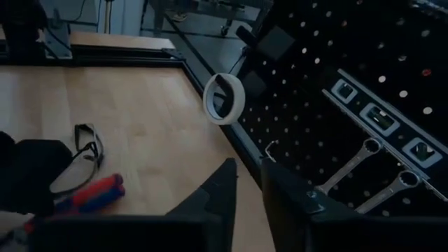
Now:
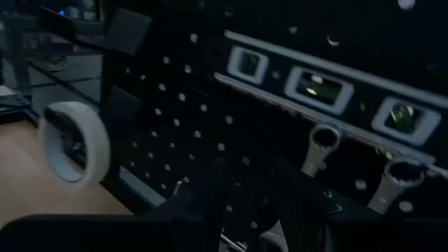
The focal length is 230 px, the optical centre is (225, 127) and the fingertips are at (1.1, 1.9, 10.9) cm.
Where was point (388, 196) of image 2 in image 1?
[395, 188]
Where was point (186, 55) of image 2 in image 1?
[307, 69]
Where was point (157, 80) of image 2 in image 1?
[283, 77]
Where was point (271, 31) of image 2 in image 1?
[365, 75]
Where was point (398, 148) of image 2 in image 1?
[411, 166]
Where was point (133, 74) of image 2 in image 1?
[266, 66]
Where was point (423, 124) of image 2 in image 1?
[431, 158]
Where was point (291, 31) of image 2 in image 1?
[379, 80]
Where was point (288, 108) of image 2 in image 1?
[358, 123]
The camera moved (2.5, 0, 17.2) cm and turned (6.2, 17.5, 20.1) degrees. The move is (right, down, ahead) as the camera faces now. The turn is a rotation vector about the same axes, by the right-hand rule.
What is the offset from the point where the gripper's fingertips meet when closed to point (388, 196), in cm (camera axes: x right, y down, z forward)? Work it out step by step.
In image 1: (395, 188)
Lens distortion: small
Without the rotation = (395, 188) rotated by (-6.2, -17.5, -20.1) degrees = (320, 160)
Parallax in x = 320 - 388 = -68 px
Pixels from centre = 320 - 225 = 95 px
Depth = (focal length · move right - pixels from centre · move ahead) / parallax = (230 · 2.5 - 95 · 17.2) / (-68) = (575 - 1634) / (-68) = -1059 / (-68) = 15.6 cm
Right of the camera = (x - centre x) · depth / focal length = (388 - 225) · 15.6 / 230 = 11.1 cm
Down from the camera = (y - centre y) · depth / focal length = (196 - 127) · 15.6 / 230 = 4.7 cm
Offset = (right, down, depth) - fingertips = (11.1, 4.7, 15.6) - (1.1, 1.9, 10.9) = (10.0, 2.8, 4.7) cm
Is that point where the fingertips would close? no
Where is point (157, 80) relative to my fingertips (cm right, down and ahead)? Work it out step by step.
In image 1: (283, 77)
Lens distortion: small
Without the rotation = (283, 77) rotated by (-6.2, -17.5, -20.1) degrees = (197, 99)
Parallax in x = 197 - 157 = 40 px
Pixels from centre = 197 - 225 = -28 px
Depth = (focal length · move right - pixels from centre · move ahead) / parallax = (230 · 2.5 - (-28) · 17.2) / 40 = (575 - (-481.6)) / 40 = 1056.6 / 40 = 26.4 cm
Right of the camera = (x - centre x) · depth / focal length = (157 - 225) · 26.4 / 230 = -7.8 cm
Down from the camera = (y - centre y) · depth / focal length = (80 - 127) · 26.4 / 230 = -5.4 cm
Offset = (right, down, depth) - fingertips = (-7.8, -5.4, 26.4) - (1.1, 1.9, 10.9) = (-8.9, -7.3, 15.5) cm
Is that point where the fingertips would close? no
